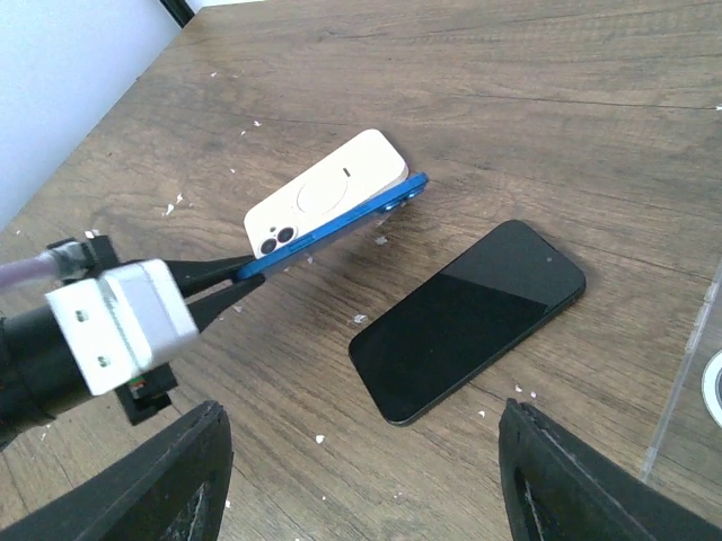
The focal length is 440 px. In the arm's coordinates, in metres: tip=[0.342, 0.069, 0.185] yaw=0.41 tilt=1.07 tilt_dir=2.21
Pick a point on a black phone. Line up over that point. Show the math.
Black phone: pixel (510, 282)
Where the gripper would land: (491, 507)
Offset right in the image ~ 0.032 m
Offset up in the image ~ 0.124 m
Image right, in the arm's axes = (cos(yaw), sin(yaw)) = (cos(0.41), sin(0.41)) = (0.917, 0.399)
Image up, in the arm's axes = (-sin(yaw), cos(yaw)) = (-0.399, 0.917)
Move = offset right * image right + offset up * image up = 0.032 * (0.917, 0.399) + 0.124 * (-0.399, 0.917) = (-0.020, 0.126) m
Goal = tip + move = (0.342, 0.069) + (-0.020, 0.126) = (0.322, 0.195) m
Length of the move = sqrt((-0.020)**2 + 0.126**2) = 0.128 m
Lined up already (within 0.02 m)? 0.128 >= 0.02, so no
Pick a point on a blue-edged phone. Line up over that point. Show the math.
Blue-edged phone: pixel (381, 203)
Where the gripper would land: (491, 507)
Offset right in the image ~ -0.037 m
Offset up in the image ~ 0.179 m
Image right, in the arm's axes = (cos(yaw), sin(yaw)) = (cos(0.41), sin(0.41)) = (0.917, 0.399)
Image up, in the arm's axes = (-sin(yaw), cos(yaw)) = (-0.399, 0.917)
Move = offset right * image right + offset up * image up = -0.037 * (0.917, 0.399) + 0.179 * (-0.399, 0.917) = (-0.105, 0.149) m
Goal = tip + move = (0.342, 0.069) + (-0.105, 0.149) = (0.237, 0.218) m
Length of the move = sqrt((-0.105)**2 + 0.149**2) = 0.182 m
Lined up already (within 0.02 m)? 0.182 >= 0.02, so no
